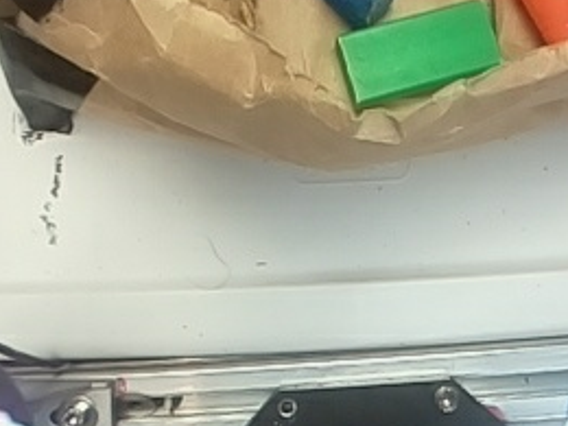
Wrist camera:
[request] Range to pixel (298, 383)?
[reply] 29 cm
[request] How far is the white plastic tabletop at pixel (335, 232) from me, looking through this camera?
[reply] 29 cm
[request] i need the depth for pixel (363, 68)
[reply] 28 cm
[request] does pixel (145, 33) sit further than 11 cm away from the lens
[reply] Yes
